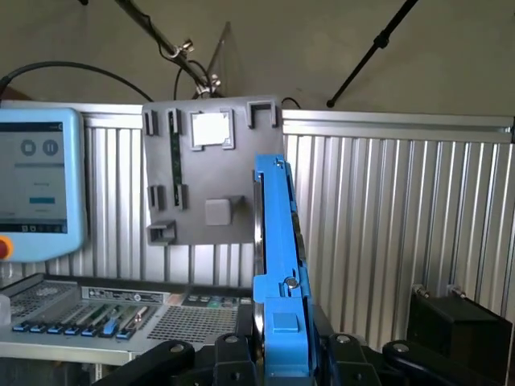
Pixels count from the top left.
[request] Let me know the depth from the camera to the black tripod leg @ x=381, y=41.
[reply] about 80.8 centimeters
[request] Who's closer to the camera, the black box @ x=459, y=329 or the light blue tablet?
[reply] the black box
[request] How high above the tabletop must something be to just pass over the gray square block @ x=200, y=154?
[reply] about 14.3 centimeters
